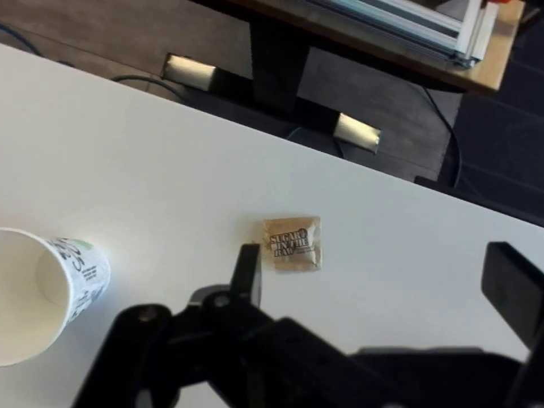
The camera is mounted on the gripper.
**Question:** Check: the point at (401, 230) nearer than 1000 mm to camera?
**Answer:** Yep

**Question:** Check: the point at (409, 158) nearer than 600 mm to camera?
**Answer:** Nope

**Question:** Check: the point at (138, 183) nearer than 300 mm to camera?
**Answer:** Nope

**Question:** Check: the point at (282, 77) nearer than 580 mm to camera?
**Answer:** Nope

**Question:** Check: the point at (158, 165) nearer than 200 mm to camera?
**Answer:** Nope

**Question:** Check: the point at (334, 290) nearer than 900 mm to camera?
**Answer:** Yep

